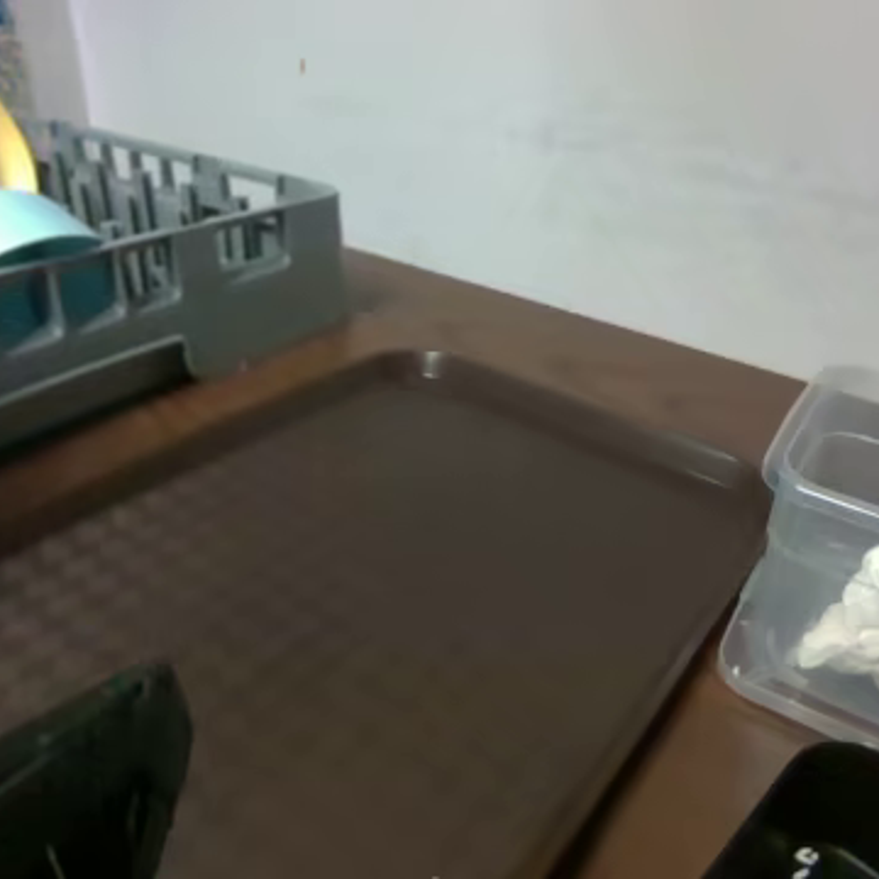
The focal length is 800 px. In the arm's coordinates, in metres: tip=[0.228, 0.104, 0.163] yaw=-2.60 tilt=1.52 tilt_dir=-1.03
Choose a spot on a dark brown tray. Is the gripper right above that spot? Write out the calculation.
Dark brown tray: pixel (426, 565)
Going straight down, the gripper lands: below the image
Offset right in the image ≈ -0.057 m
Offset up in the image ≈ 0.239 m
Image right, in the arm's axes = (cos(yaw), sin(yaw)) = (cos(-2.60), sin(-2.60)) = (-0.857, -0.516)
Image up, in the arm's axes = (-sin(yaw), cos(yaw)) = (0.516, -0.857)
Move = offset right × image right + offset up × image up = -0.057 × (-0.857, -0.516) + 0.239 × (0.516, -0.857) = (0.172, -0.175) m
Goal = tip + move = (0.228, 0.104) + (0.172, -0.175) = (0.400, -0.071) m
Distance to move = √(0.172² + (-0.175)²) = 0.245 m
Lined up (within 0.02 m)? 0.245 ≥ 0.02, so no
